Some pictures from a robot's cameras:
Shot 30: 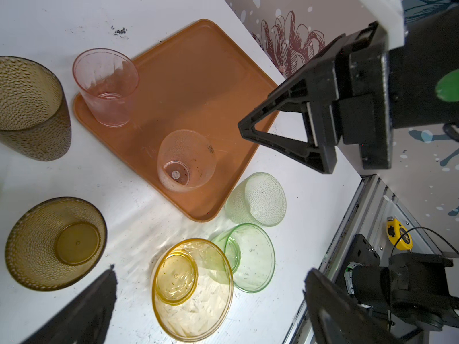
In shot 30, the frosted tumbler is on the left.
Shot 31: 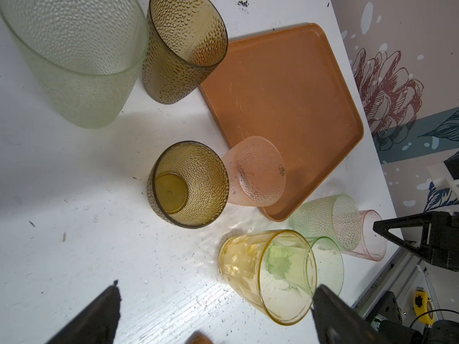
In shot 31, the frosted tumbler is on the left.
